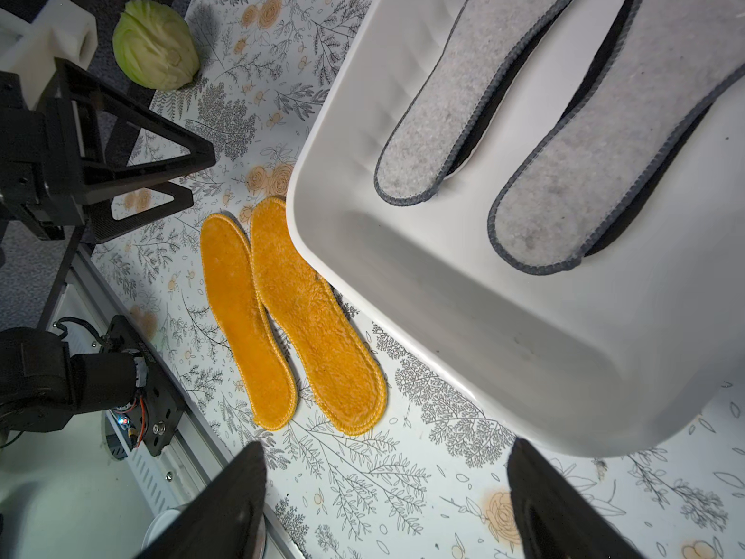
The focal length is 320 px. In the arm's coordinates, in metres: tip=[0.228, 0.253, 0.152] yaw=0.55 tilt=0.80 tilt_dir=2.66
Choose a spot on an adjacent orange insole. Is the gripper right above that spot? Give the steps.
Adjacent orange insole: at (295, 293)
Going straight down, the gripper lands at: (480, 397)
Error right in the image ≈ -0.163 m
Error up in the image ≈ 0.075 m
Image right, in the arm's axes = (cos(yaw), sin(yaw)) = (cos(0.55), sin(0.55)) = (0.853, 0.523)
Image up, in the arm's axes = (-sin(yaw), cos(yaw)) = (-0.523, 0.853)
Move = error right * image right + error up * image up = -0.163 * (0.853, 0.523) + 0.075 * (-0.523, 0.853) = (-0.178, -0.021) m
Goal = tip + move = (0.228, 0.253) + (-0.178, -0.021) = (0.050, 0.232) m
Distance to move = sqrt((-0.178)^2 + (-0.021)^2) = 0.179 m
Lined up (within 0.02 m)? 0.179 >= 0.02, so no
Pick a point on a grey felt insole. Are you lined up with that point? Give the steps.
Grey felt insole: at (697, 35)
Going straight down, the gripper lands at: (480, 397)
Error right in the image ≈ 0.129 m
Error up in the image ≈ 0.187 m
Image right, in the arm's axes = (cos(yaw), sin(yaw)) = (cos(0.55), sin(0.55)) = (0.853, 0.523)
Image up, in the arm's axes = (-sin(yaw), cos(yaw)) = (-0.523, 0.853)
Move = error right * image right + error up * image up = 0.129 * (0.853, 0.523) + 0.187 * (-0.523, 0.853) = (0.012, 0.227) m
Goal = tip + move = (0.228, 0.253) + (0.012, 0.227) = (0.240, 0.480) m
Distance to move = sqrt(0.012^2 + 0.227^2) = 0.227 m
Lined up (within 0.02 m)? 0.227 >= 0.02, so no
